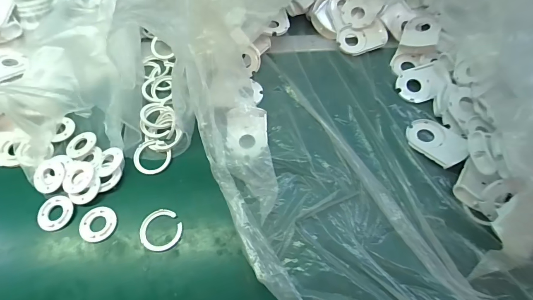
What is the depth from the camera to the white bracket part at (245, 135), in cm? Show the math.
Opposite edges: (250, 106), (250, 158)
Physical size across the line of sight ≈ 7.4 cm
Apparent size = 158 − 106 = 52 px
Focal length ≈ 320 px
Distance from the camera = focal length × physical size ÷ apparent size = 320 × 7.4 ÷ 52 = 45.5 cm
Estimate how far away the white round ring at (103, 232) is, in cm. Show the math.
Opposite edges: (79, 224), (116, 224)
Physical size across the line of sight ≈ 4.7 cm
Apparent size = 116 − 79 = 37 px
Distance from the camera = focal length × physical size ÷ apparent size = 320 × 4.7 ÷ 37 = 40.6 cm
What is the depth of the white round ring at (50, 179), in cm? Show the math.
Opposite edges: (48, 159), (48, 193)
Physical size across the line of sight ≈ 4.6 cm
Apparent size = 193 − 159 = 34 px
Distance from the camera = focal length × physical size ÷ apparent size = 320 × 4.6 ÷ 34 = 43.3 cm
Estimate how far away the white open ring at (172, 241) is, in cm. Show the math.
Opposite edges: (139, 229), (183, 229)
Physical size across the line of sight ≈ 5.4 cm
Apparent size = 183 − 139 = 44 px
Distance from the camera = focal length × physical size ÷ apparent size = 320 × 5.4 ÷ 44 = 39.3 cm
